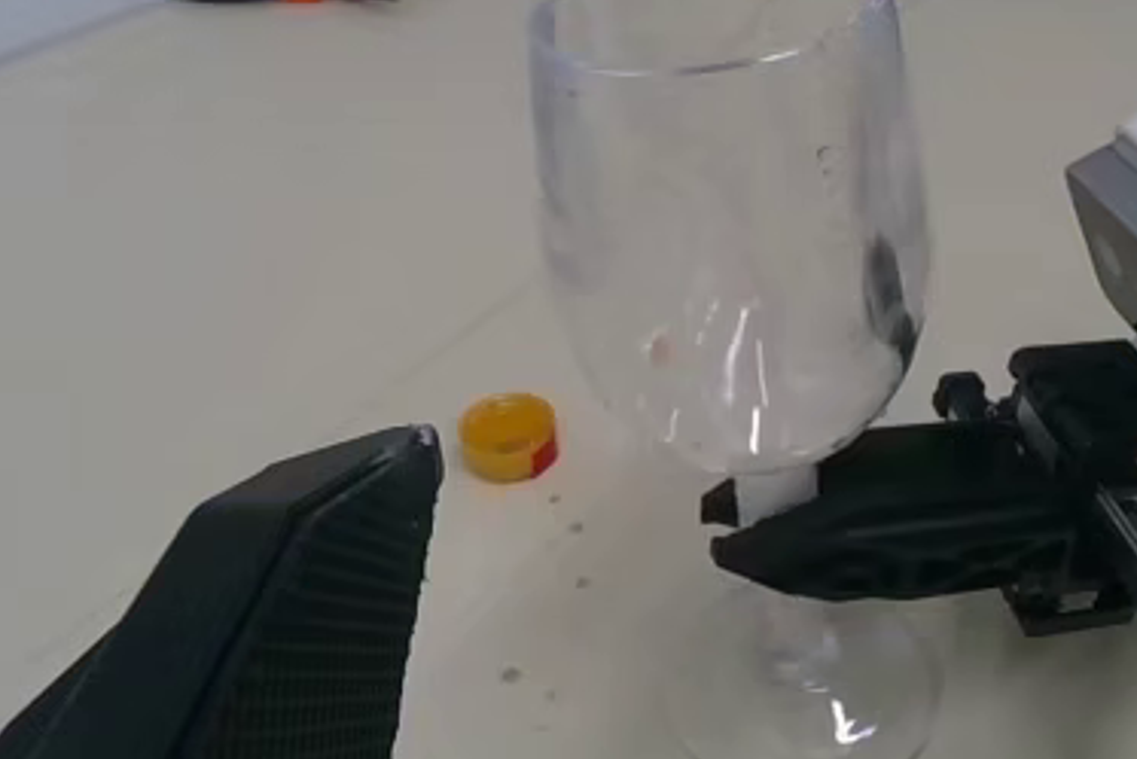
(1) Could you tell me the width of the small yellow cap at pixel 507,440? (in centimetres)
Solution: 2.9 cm
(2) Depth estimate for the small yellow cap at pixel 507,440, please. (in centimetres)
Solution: 36.0 cm
